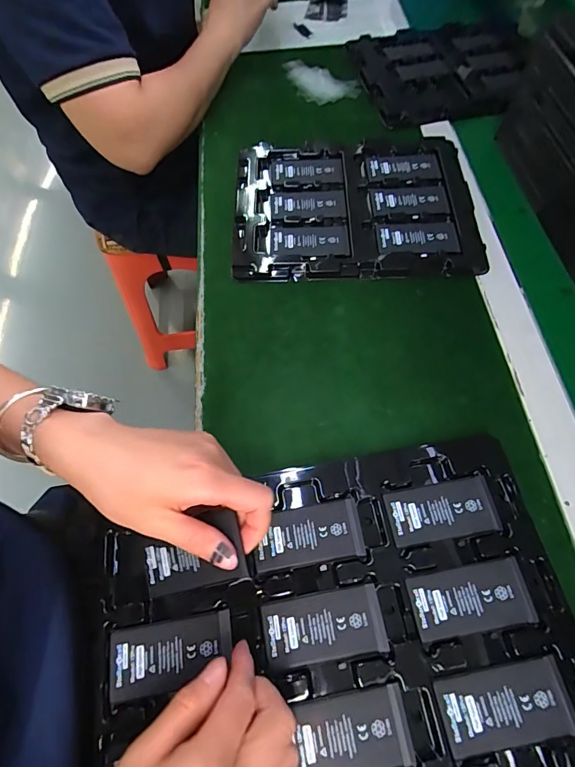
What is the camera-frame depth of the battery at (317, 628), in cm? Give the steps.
Opposite edges: (264, 639), (382, 617)
True size parallel to the image plane ≈ 8.6 cm
Apparent size = √((382 − 264)² + (639 − 617)²) = 120 px
Focal length ≈ 400 px
Distance from the camera = focal length × true size / apparent size = 400 × 8.6 / 120 = 28.7 cm
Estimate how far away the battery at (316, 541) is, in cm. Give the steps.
Opposite edges: (254, 553), (362, 533)
True size parallel to the image plane ≈ 8.6 cm
Apparent size = √((362 − 254)² + (553 − 533)²) = 110 px
Distance from the camera = focal length × true size / apparent size = 400 × 8.6 / 110 = 31.3 cm
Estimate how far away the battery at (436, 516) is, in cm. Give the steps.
Opposite edges: (389, 522), (494, 501)
True size parallel to the image plane ≈ 8.4 cm
Apparent size = √((494 − 389)² + (522 − 501)²) = 107 px
Distance from the camera = focal length × true size / apparent size = 400 × 8.4 / 107 = 31.4 cm
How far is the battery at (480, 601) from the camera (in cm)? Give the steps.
Opposite edges: (413, 612), (528, 590)
True size parallel to the image plane ≈ 8.5 cm
Apparent size = √((528 − 413)² + (612 − 590)²) = 117 px
Distance from the camera = focal length × true size / apparent size = 400 × 8.5 / 117 = 29.1 cm
